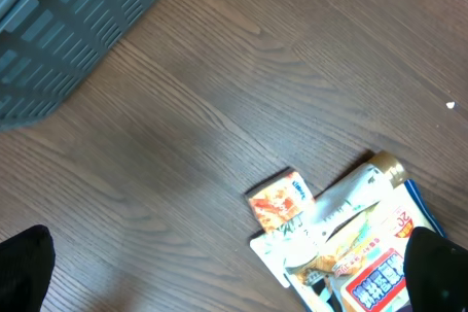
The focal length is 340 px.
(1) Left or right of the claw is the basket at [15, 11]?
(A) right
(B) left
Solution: B
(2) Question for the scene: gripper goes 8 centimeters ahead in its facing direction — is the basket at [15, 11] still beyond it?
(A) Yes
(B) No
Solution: A
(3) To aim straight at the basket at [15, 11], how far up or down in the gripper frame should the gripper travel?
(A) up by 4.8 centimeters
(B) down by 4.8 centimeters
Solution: A
